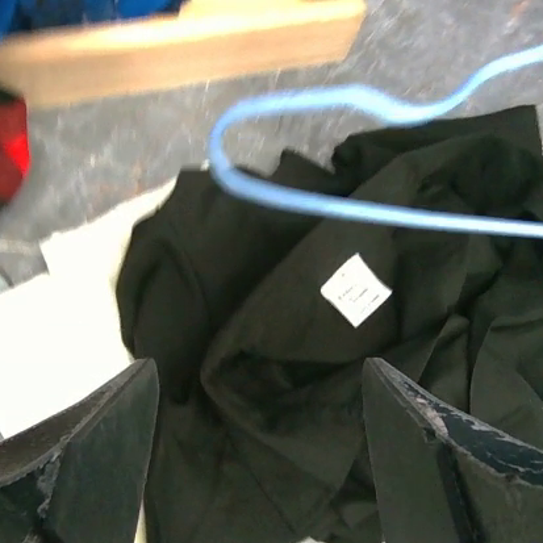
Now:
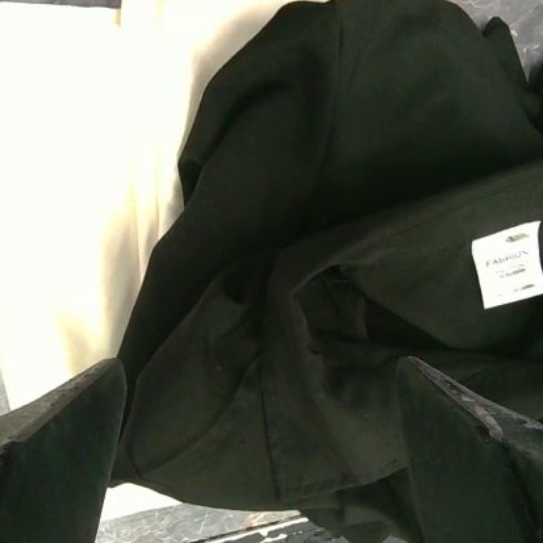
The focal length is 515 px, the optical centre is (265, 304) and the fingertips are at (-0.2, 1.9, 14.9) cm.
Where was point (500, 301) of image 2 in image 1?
[363, 317]
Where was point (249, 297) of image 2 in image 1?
[193, 398]
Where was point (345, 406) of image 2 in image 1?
[284, 437]
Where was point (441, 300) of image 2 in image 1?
[323, 337]
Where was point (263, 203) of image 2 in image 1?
[180, 336]
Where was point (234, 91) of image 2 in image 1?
[134, 280]
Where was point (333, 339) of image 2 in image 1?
[268, 399]
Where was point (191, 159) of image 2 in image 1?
[128, 334]
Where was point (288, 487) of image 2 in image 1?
[296, 519]
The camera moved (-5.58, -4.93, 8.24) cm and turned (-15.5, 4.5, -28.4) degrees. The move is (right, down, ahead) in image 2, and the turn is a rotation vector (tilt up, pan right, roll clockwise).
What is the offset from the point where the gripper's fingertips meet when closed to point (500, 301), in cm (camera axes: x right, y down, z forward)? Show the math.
Match in image 1: (363, 317)
Lens distortion: small
Corrected for the turn = (363, 317) rotated by (15.5, -4.5, 28.4) degrees = (341, 218)
Disparity in x = 341 − 500 = -159 px
Pixels from centre = 341 − 265 = 76 px
Depth = (focal length × move right − pixels from centre × move ahead) ÷ disparity = (515 × (-5.58) − 76 × 8.24) ÷ (-159) = (-2873.7 − 626.24) ÷ (-159) = -3499.94 ÷ (-159) = 22.0 cm
Right of the camera = (x − centre x) × depth ÷ focal length = (500 − 265) × 22.0 ÷ 515 = 10.0 cm
Down from the camera = (y − centre y) × depth ÷ focal length = (301 − 304) × 22.0 ÷ 515 = -0.1 cm
From the fingertips = (right, down, depth) − fingertips = (10.0, -0.1, 22.0) − (-0.2, 1.9, 14.9) = (10.2, -2.0, 7.1) cm
Between the fingers? no
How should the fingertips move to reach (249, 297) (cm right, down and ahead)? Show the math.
Match in image 1: (193, 398)
Lens distortion: small
Corrected for the turn = (193, 398) rotated by (15.5, -4.5, 28.4) degrees = (150, 207)
Disparity in x = 150 − 249 = -99 px
Pixels from centre = 150 − 265 = -115 px
Depth = (focal length × move right − pixels from centre × move ahead) ÷ disparity = (515 × (-5.58) − (-115) × 8.24) ÷ (-99) = (-2873.7 − (-947.6)) ÷ (-99) = -1926.1 ÷ (-99) = 19.5 cm
Right of the camera = (x − centre x) × depth ÷ focal length = (249 − 265) × 19.5 ÷ 515 = -0.6 cm
Down from the camera = (y − centre y) × depth ÷ focal length = (297 − 304) × 19.5 ÷ 515 = -0.3 cm
From the fingertips = (right, down, depth) − fingertips = (-0.6, -0.3, 19.5) − (-0.2, 1.9, 14.9) = (-0.4, -2.2, 4.6) cm
Between the fingers? no
